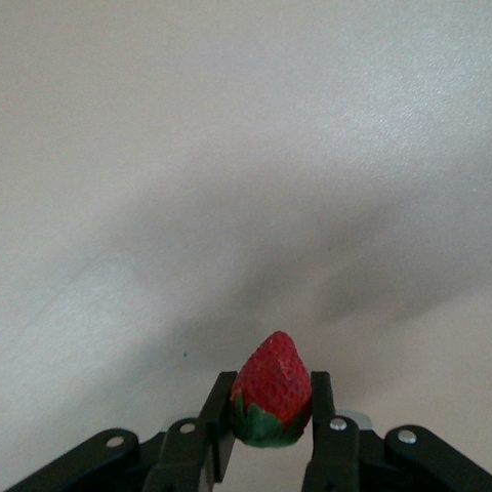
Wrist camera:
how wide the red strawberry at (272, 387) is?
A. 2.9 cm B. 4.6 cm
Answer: A
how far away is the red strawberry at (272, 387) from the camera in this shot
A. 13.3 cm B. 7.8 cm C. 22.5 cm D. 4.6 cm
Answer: A
